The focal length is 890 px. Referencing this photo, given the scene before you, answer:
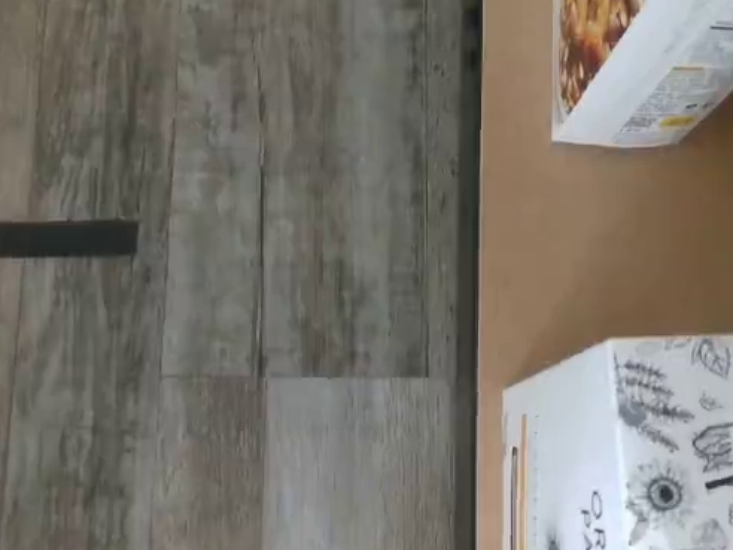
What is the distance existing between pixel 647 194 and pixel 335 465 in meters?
0.199

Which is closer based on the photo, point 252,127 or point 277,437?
point 277,437

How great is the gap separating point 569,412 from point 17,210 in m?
0.335

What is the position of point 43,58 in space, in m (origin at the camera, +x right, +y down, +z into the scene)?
(-0.171, -0.115, 0.491)

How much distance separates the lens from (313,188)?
47.8cm

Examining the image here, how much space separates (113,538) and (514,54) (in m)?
0.299

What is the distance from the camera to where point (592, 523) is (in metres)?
0.221

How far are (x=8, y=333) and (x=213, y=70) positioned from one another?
172mm

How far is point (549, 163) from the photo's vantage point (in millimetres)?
404

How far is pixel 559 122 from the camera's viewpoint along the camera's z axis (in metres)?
0.391

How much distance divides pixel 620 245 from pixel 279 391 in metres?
0.183

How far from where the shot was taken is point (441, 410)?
1.493 feet

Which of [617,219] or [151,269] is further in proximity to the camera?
[151,269]

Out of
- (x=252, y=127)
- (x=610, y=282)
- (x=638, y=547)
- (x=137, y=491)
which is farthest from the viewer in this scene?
(x=252, y=127)

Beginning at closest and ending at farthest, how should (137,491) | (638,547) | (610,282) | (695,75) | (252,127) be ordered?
(638,547) → (695,75) → (610,282) → (137,491) → (252,127)

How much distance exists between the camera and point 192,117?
48.4 cm

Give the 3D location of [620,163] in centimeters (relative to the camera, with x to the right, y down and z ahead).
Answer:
(11.5, -5.0, 40.3)

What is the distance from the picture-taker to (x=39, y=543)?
441 mm

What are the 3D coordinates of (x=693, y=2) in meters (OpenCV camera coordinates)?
(0.100, -0.083, 0.272)

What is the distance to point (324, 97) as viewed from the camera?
19.20 inches

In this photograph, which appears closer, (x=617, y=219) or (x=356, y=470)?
(x=617, y=219)

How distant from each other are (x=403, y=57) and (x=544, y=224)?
0.147 meters

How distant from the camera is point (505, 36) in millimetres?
418
